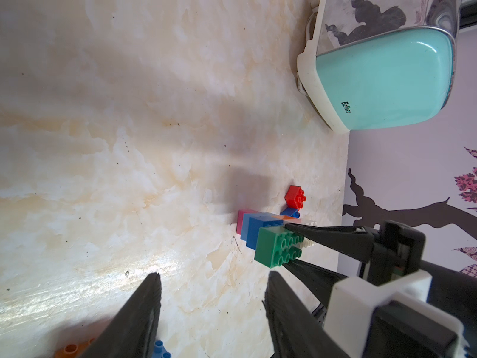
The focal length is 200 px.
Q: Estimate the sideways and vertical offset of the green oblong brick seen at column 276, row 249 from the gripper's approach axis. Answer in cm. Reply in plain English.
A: Aligning the claw with the green oblong brick seen at column 276, row 249 in the gripper's own frame takes 6.5 cm to the right and 6.6 cm down.
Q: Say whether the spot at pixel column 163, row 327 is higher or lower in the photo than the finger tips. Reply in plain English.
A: In the photo, the spot at pixel column 163, row 327 appears lower than the finger tips.
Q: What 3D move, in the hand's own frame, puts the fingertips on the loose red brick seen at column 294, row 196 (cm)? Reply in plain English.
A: The hand-frame displacement from the fingertips to the loose red brick seen at column 294, row 196 is 15.1 cm to the right, 11.1 cm down and 24.0 cm forward.
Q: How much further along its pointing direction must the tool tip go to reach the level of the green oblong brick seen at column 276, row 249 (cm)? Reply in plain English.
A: 8.3 cm ahead.
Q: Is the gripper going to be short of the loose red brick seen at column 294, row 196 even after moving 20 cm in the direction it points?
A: Yes.
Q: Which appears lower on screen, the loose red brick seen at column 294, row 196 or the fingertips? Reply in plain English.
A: The fingertips are lower in the picture.
